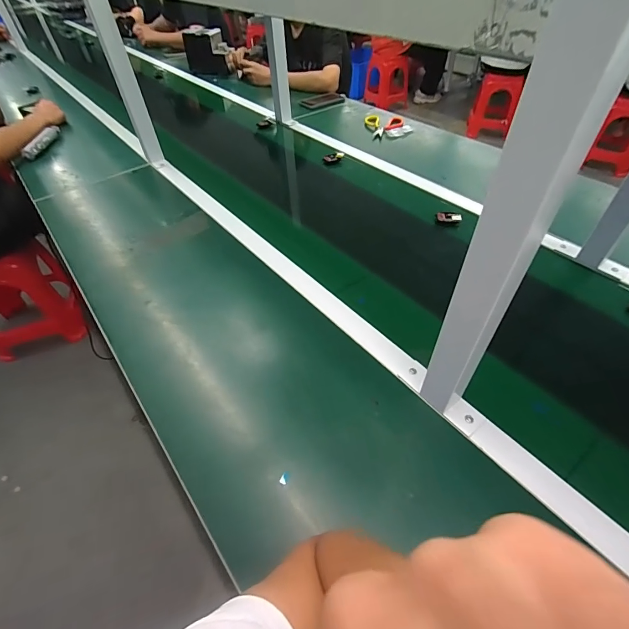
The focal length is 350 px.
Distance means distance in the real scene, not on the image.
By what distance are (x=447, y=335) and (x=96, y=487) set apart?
1.32m

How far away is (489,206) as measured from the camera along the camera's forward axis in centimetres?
26.9

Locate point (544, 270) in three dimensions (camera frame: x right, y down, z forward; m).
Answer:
(0.419, -0.079, 0.634)

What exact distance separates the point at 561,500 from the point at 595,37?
422 mm

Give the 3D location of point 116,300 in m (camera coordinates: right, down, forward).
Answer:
(-0.679, -0.046, 1.235)

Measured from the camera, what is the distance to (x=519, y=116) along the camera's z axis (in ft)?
0.74

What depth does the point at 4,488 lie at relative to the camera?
1.09 m

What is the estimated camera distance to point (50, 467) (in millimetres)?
1168

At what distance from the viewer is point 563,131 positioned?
209 mm

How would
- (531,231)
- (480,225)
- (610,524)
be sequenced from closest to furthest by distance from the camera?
1. (531,231)
2. (480,225)
3. (610,524)

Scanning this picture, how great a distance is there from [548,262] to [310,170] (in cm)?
73.1

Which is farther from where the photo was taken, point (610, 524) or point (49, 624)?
point (49, 624)

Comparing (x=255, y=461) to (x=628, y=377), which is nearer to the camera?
(x=628, y=377)

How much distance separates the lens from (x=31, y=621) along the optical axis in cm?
101.6

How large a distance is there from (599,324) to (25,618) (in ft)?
5.31

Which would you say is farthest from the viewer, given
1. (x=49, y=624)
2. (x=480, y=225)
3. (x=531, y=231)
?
(x=49, y=624)

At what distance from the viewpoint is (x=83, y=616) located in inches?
41.51

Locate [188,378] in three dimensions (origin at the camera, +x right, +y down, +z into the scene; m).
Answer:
(-0.489, 0.250, 1.384)

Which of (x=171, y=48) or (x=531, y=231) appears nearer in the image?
(x=531, y=231)

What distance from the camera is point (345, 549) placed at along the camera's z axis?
27.4cm

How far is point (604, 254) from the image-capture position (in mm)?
610

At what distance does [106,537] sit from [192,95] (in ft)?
5.74

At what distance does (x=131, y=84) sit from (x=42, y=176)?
358mm
